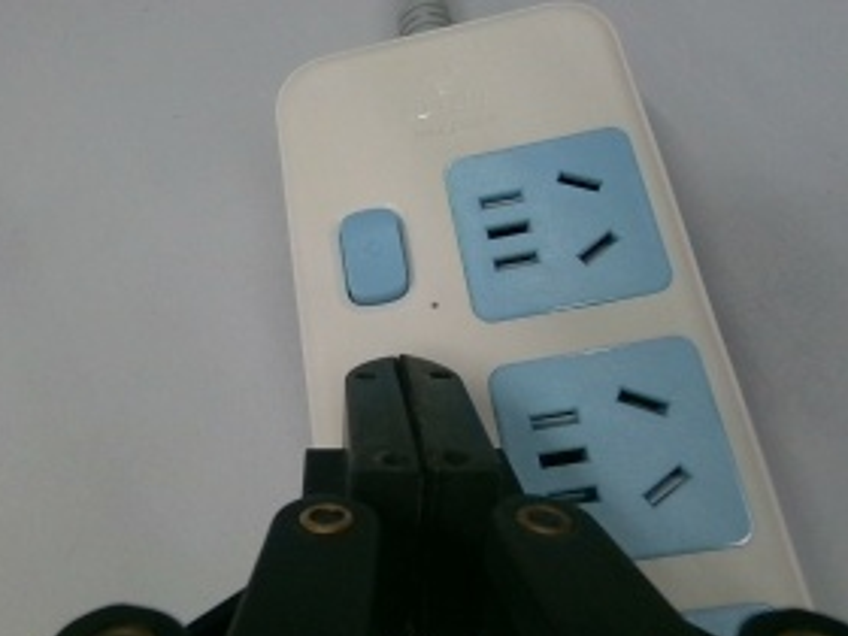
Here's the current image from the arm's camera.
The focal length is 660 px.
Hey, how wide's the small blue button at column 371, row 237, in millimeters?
~11 millimeters.

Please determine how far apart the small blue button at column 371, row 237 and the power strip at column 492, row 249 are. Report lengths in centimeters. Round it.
~2 centimeters.

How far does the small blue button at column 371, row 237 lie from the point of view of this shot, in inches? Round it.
~5 inches.

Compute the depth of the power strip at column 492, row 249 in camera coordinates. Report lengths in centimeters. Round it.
~12 centimeters.

